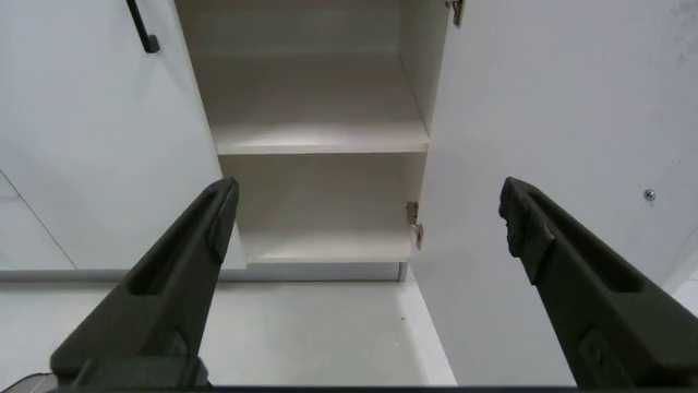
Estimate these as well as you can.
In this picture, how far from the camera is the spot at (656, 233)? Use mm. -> 217 mm
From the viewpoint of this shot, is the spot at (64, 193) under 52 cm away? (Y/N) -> N
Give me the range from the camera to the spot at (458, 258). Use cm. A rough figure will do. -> 52 cm
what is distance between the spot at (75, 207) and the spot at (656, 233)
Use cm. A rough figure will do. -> 85 cm
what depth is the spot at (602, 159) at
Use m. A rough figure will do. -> 0.25 m
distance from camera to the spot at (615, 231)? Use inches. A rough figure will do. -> 10 in
